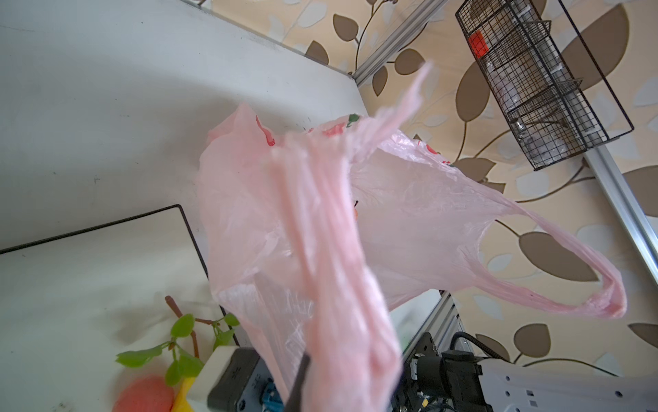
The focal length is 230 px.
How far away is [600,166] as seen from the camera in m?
0.467

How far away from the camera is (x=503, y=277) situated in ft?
2.026

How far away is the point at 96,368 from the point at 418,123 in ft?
2.637

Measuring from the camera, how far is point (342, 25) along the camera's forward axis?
0.610 metres

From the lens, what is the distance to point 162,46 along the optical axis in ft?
1.139

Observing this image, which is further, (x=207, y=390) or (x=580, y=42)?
(x=580, y=42)

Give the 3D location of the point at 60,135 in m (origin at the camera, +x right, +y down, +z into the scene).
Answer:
(-0.275, -0.067, 0.234)

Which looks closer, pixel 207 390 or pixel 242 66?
pixel 207 390

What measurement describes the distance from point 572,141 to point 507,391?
458mm

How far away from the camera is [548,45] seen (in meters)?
0.484

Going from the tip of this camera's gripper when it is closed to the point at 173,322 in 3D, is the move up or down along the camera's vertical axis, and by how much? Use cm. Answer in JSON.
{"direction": "down", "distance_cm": 6.2}

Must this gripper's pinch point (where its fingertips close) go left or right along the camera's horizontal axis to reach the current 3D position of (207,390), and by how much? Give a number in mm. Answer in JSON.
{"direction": "left", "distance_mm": 32}

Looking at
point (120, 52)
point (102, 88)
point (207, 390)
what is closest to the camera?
point (207, 390)

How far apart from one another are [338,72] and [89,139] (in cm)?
65.2

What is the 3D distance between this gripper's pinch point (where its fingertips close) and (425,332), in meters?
0.548

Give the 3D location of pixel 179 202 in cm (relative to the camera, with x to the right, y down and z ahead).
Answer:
(-18.7, -0.5, 28.6)

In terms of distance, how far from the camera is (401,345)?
18.69 inches

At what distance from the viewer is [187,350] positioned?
0.235m

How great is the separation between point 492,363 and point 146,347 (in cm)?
42.6

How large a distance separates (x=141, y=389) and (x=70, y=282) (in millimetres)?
108

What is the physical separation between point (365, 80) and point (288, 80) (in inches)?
15.28

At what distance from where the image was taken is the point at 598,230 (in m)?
0.493

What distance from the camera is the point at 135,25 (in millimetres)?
329

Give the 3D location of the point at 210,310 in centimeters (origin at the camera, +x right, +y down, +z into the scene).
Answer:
(-13.4, 11.1, 26.0)

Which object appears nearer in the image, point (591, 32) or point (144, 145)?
point (144, 145)

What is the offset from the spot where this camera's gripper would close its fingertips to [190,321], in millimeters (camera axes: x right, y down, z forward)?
(-146, 63, 148)

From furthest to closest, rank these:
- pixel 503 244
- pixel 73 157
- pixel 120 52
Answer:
1. pixel 503 244
2. pixel 120 52
3. pixel 73 157
